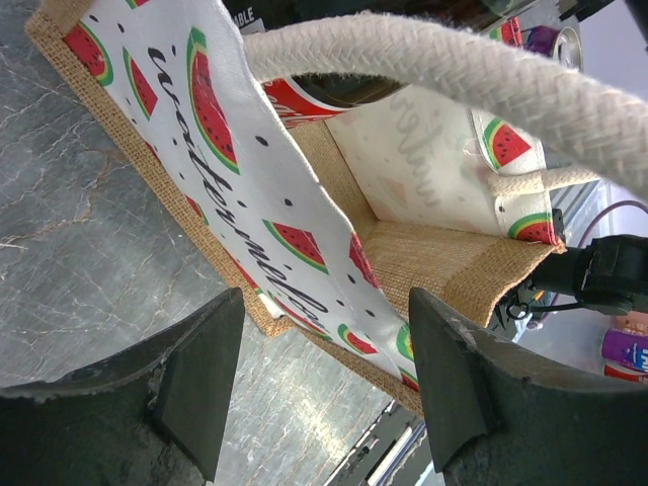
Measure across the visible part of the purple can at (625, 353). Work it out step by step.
Physical size ≈ 6.0 cm
Endpoints: (623, 365), (630, 334)
Size in pixels = sqrt((630 - 623)^2 + (365 - 334)^2) = 32 px
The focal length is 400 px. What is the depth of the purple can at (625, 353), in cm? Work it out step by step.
Distance from the camera = focal length * physical size / size in pixels = 400 * 6.0 / 32 = 75.0 cm
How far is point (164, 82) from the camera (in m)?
0.148
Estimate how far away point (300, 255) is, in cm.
16.0
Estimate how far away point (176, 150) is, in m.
0.180
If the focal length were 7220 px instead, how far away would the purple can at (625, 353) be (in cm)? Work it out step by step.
Distance from the camera = focal length * physical size / size in pixels = 7220 * 6.0 / 32 = 1353.8 cm
